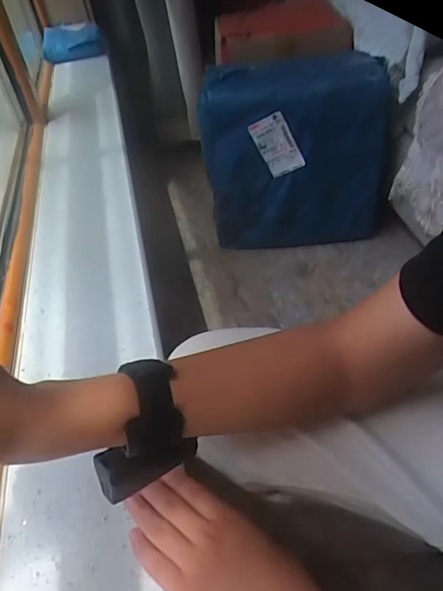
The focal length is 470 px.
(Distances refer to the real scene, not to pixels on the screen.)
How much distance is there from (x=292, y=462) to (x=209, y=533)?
0.311ft

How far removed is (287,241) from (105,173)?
46.5 cm

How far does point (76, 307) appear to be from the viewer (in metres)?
0.597

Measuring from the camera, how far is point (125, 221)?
0.823 metres

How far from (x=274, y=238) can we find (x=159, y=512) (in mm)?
842

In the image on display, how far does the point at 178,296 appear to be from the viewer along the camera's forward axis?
142.9 centimetres

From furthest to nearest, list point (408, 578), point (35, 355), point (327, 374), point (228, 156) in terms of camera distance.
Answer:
point (228, 156) → point (408, 578) → point (35, 355) → point (327, 374)

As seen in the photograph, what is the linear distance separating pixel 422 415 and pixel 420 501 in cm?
6.6

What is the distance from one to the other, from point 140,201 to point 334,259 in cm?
68.5

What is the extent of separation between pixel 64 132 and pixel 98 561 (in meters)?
0.836

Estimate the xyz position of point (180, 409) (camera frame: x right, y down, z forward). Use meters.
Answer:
(-0.026, 0.072, 0.296)

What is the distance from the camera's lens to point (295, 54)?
0.990m

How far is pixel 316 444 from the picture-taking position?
1.271ft

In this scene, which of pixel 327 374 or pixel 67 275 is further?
pixel 67 275

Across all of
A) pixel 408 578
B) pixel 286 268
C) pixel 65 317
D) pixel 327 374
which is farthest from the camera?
pixel 286 268

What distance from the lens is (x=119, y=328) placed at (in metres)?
0.554

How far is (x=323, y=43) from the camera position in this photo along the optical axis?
1.014 metres

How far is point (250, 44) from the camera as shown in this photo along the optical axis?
3.484ft

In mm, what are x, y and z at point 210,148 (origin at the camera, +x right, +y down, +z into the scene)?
(-25, -323, 1029)

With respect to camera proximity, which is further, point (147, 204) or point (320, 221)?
point (147, 204)

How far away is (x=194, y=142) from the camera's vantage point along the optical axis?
4.953 ft

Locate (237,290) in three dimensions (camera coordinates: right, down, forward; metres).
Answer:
(0.039, -0.011, 1.109)

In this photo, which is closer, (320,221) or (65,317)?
(65,317)
